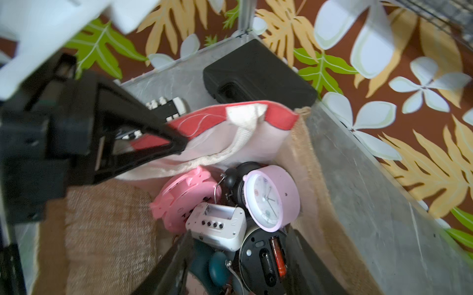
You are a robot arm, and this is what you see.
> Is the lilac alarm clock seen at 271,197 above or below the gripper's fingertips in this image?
above
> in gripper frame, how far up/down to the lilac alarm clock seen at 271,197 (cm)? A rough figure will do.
down by 8 cm
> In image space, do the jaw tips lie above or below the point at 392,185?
below
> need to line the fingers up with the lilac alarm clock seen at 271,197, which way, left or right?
right
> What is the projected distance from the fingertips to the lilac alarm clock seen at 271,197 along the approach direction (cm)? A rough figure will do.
approx. 12 cm
